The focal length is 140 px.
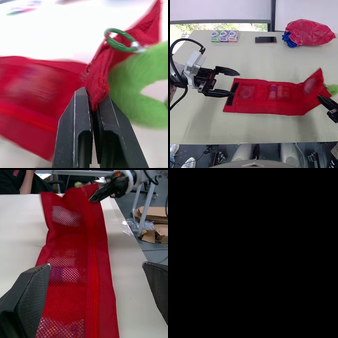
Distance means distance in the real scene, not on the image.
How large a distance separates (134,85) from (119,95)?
1.1cm

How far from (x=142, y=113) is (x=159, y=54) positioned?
3.9 cm

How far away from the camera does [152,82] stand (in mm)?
91

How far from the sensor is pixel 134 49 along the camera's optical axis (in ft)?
0.30

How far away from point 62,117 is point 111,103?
0.03 metres

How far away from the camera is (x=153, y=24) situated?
0.11m

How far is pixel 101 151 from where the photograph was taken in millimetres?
64

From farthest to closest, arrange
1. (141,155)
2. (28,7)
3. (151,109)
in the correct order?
(28,7)
(151,109)
(141,155)

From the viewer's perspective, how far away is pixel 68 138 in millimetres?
57

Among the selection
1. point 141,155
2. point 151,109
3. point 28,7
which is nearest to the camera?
point 141,155

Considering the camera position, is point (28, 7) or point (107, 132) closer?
point (107, 132)

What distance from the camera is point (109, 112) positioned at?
67 mm

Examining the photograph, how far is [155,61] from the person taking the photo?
3.43 inches

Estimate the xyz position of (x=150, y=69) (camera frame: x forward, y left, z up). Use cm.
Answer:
(8.8, -4.2, 0.9)

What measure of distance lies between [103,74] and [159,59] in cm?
3.7

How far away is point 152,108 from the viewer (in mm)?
88

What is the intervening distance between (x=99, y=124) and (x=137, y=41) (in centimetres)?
6.6

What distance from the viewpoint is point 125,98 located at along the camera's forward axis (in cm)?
9.2

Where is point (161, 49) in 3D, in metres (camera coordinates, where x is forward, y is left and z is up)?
(0.087, -0.048, 0.021)

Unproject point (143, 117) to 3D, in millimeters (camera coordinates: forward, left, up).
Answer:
(89, -38, -21)

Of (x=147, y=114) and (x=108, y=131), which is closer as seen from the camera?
(x=108, y=131)

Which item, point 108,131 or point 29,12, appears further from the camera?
point 29,12
